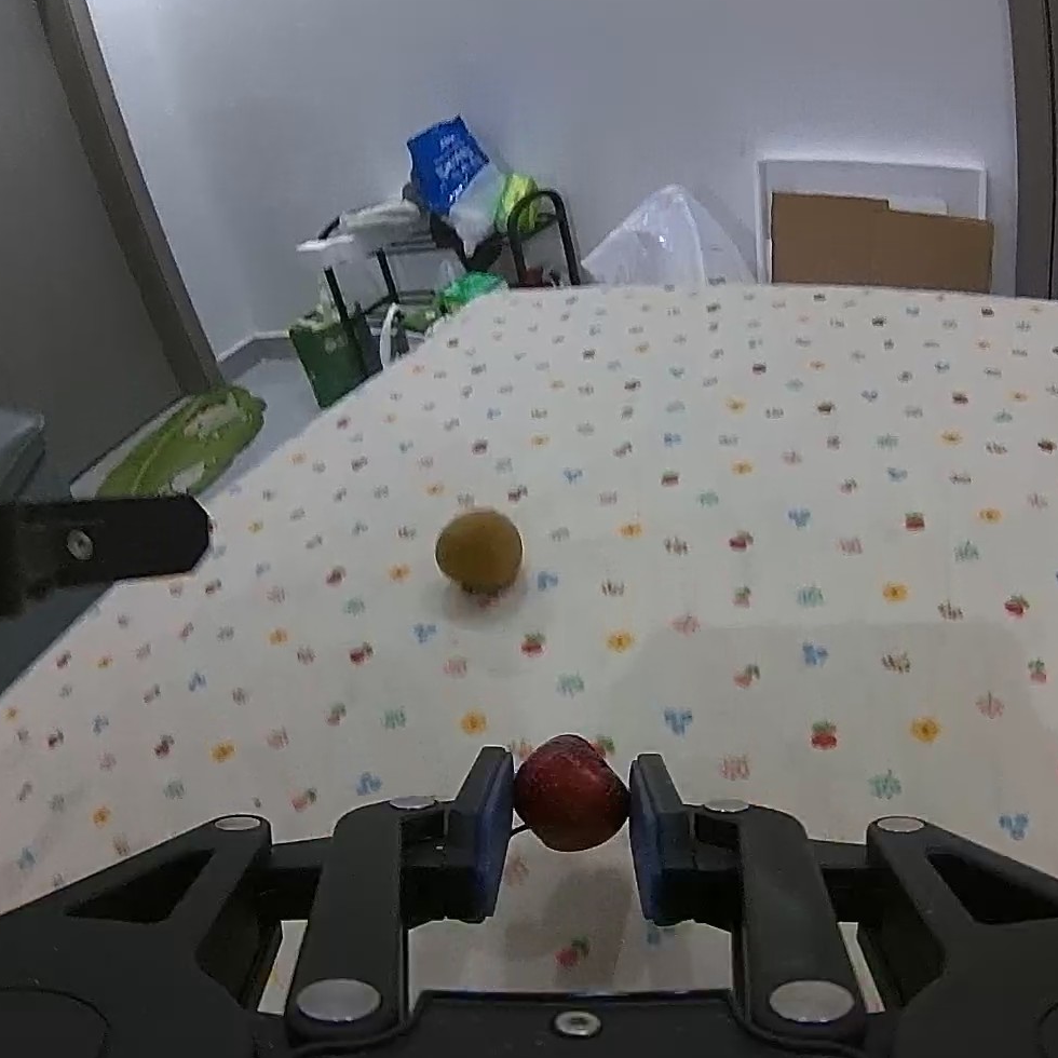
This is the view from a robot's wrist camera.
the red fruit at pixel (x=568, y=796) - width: 0.7 inches
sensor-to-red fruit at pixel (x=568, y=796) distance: 4.9 inches
